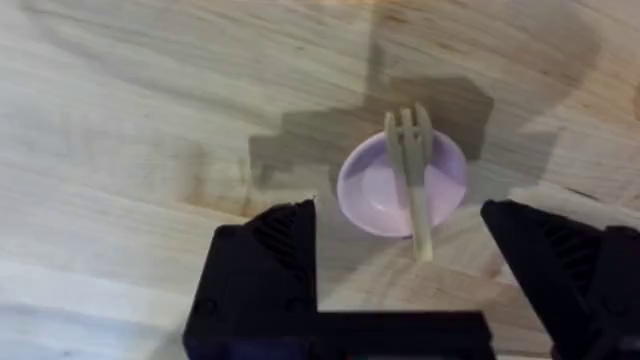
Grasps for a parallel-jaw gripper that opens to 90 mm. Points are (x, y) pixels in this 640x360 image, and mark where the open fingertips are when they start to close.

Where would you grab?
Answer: [[334, 207], [469, 150]]

